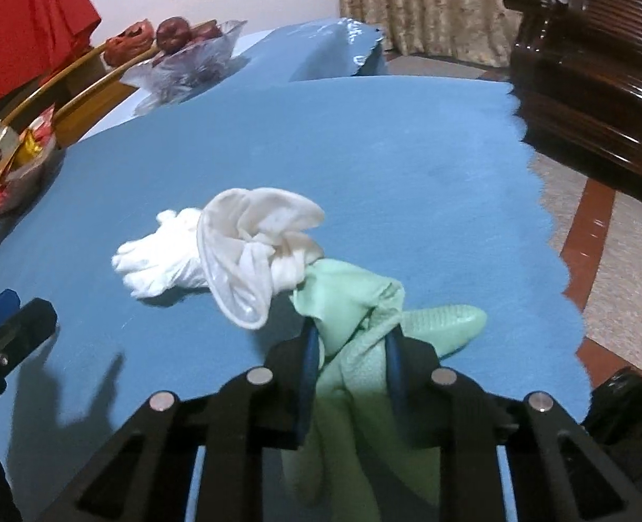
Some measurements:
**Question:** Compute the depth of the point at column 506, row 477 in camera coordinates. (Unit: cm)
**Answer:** Roughly 9.3 cm.

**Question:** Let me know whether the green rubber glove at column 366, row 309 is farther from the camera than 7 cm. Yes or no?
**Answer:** Yes.

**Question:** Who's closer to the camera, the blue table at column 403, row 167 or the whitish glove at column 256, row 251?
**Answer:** The whitish glove.

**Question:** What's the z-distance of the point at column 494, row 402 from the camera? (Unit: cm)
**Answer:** Roughly 6.4 cm.

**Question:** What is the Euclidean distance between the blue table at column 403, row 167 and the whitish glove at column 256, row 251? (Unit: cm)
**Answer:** Roughly 16.0 cm.

